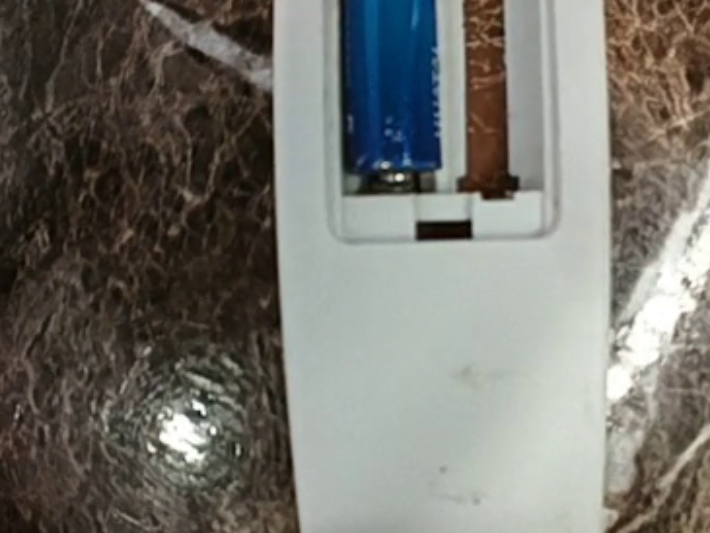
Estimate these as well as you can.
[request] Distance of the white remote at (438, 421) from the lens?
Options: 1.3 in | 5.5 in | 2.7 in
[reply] 2.7 in
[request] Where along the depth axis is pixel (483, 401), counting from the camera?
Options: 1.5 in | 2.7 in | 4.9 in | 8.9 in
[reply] 2.7 in
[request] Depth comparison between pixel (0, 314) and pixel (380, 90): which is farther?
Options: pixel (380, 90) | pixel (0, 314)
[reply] pixel (0, 314)
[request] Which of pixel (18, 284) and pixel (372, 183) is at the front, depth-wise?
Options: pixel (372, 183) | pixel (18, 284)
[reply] pixel (372, 183)
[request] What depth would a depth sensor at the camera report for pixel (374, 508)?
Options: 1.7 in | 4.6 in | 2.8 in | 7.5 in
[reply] 2.8 in
